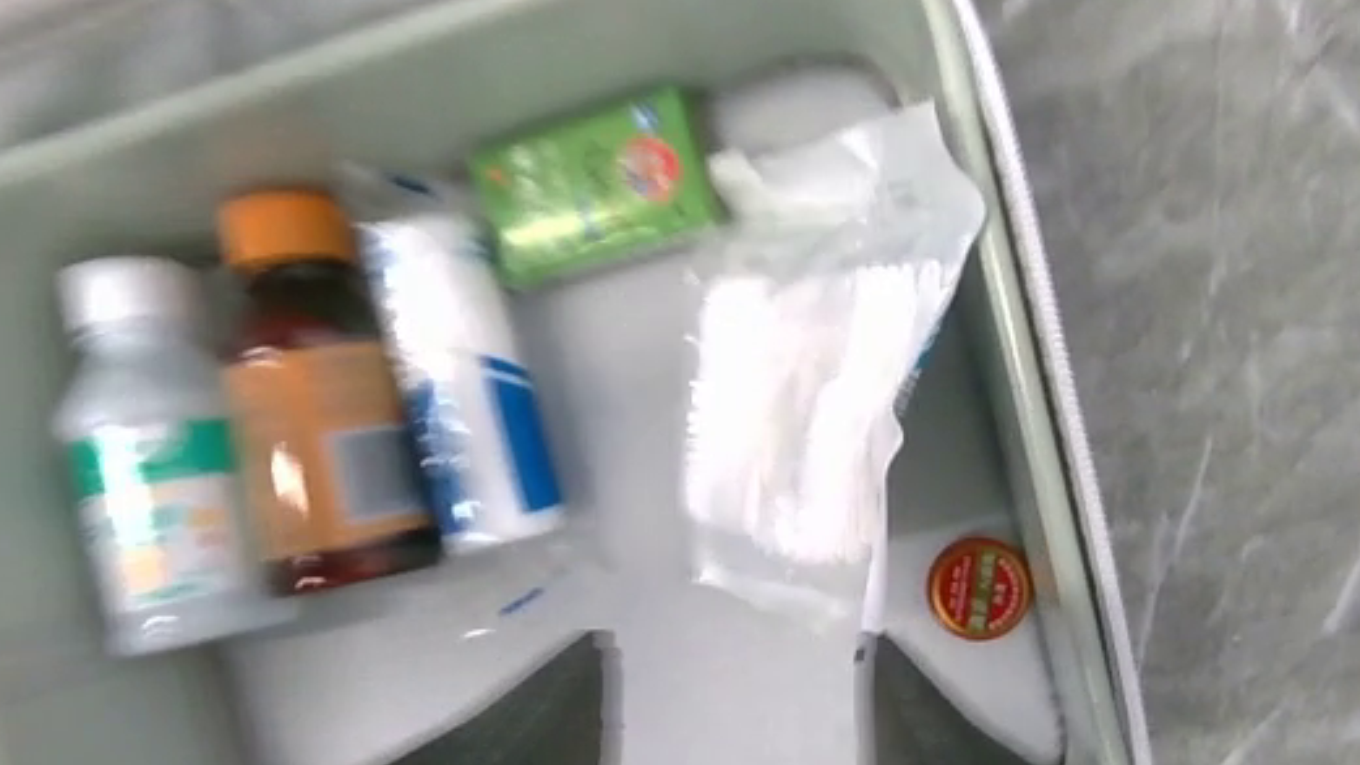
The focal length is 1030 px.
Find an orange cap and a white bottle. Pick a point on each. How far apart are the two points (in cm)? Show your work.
Orange cap: at (296, 223), depth ≈ 25.3 cm
White bottle: at (144, 416), depth ≈ 25.2 cm
Offset in the image plane ≈ 6.1 cm
Depth offset = 25.3 - 25.2 = 0.1 cm
Total distance = √(offset in the image plane² + depth offset²) = √(6.1² + 0.1²) = 6.1 cm
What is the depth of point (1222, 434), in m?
0.26
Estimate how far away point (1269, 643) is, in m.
0.26
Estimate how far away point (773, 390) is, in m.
0.22
